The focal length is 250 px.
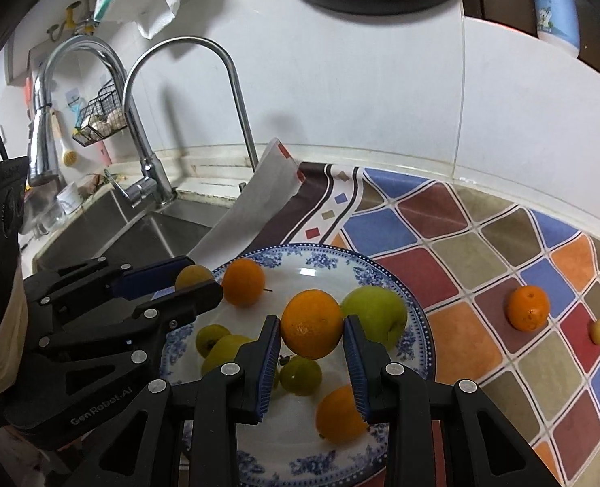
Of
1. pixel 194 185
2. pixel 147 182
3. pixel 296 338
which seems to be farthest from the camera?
pixel 194 185

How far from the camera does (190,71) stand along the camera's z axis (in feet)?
1.081

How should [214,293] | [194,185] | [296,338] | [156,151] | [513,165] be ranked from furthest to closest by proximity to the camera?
[156,151] > [194,185] > [513,165] > [214,293] > [296,338]

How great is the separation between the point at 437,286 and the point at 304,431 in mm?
164

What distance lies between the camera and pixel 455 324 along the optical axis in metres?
0.168

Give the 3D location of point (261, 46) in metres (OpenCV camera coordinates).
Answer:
(-0.055, -0.267, 0.258)

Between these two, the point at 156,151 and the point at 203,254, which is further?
the point at 156,151

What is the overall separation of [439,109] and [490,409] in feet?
0.923

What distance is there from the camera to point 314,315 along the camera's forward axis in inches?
4.43

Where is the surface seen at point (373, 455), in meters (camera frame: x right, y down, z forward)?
(0.042, 0.124, 0.102)

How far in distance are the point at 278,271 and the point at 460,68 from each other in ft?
0.946

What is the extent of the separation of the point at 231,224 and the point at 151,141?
18.05 inches

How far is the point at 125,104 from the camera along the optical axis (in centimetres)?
30.9

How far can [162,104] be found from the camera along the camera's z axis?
41.3 centimetres

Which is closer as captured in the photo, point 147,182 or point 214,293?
point 214,293

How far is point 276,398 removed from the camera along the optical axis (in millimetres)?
148

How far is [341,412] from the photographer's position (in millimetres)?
116

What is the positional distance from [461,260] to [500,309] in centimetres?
6.7

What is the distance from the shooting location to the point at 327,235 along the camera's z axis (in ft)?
0.900

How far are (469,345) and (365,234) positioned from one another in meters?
0.158

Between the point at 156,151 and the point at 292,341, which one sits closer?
the point at 292,341

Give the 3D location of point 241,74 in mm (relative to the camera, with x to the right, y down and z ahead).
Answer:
(-89, -251, 301)

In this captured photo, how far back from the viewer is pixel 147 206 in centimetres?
46.7
